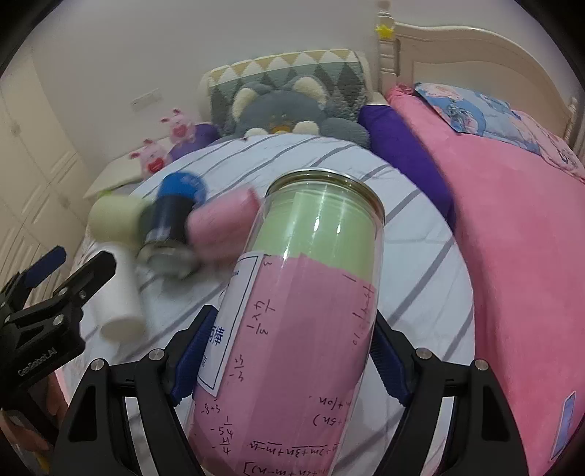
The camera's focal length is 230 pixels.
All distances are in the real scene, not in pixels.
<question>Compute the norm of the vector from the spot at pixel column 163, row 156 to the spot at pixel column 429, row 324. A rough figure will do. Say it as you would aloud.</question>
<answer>Seven hundred forty-eight millimetres.</answer>
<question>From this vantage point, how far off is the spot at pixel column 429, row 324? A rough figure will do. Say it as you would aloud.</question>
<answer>One hundred forty-nine millimetres.</answer>
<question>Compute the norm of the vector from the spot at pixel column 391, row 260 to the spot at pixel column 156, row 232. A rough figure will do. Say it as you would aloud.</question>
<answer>Two hundred sixteen millimetres.</answer>
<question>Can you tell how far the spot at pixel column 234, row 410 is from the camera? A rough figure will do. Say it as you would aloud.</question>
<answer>Sixty millimetres.</answer>
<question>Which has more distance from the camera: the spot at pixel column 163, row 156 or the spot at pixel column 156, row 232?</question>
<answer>The spot at pixel column 163, row 156.</answer>
